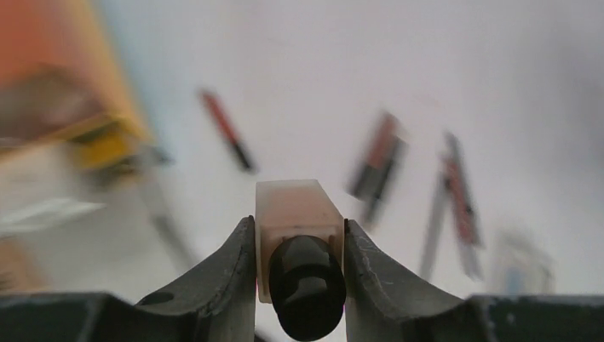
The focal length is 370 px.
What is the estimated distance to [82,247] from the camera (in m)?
0.38

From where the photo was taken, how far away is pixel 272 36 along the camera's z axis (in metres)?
0.45

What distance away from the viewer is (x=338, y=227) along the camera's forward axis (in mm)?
123

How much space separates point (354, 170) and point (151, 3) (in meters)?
0.31

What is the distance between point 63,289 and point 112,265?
0.169ft

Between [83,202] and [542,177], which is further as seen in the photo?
[542,177]

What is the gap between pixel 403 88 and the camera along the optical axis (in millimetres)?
439

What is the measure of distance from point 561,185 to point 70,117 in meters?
0.50

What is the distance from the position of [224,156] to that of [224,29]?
0.16 meters

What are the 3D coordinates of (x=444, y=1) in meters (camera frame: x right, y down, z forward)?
(0.182, -0.217, 0.470)

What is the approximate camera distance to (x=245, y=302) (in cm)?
10.0

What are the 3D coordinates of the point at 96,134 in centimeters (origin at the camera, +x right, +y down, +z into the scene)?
(-17.7, -3.1, 31.7)

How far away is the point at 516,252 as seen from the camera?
40.3cm

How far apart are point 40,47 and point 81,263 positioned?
261 millimetres

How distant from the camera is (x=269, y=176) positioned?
1.336 feet

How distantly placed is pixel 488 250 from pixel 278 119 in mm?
279

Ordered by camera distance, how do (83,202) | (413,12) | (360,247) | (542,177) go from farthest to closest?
(413,12) > (542,177) > (83,202) > (360,247)

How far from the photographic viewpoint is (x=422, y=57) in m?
0.45

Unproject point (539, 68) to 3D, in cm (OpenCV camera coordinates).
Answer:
(29.9, -12.9, 45.7)

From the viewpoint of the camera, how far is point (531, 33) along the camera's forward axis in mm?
467

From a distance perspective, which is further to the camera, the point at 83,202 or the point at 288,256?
the point at 83,202

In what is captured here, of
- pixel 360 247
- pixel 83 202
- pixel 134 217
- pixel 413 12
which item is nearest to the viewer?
pixel 360 247

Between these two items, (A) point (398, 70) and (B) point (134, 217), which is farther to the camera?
(A) point (398, 70)
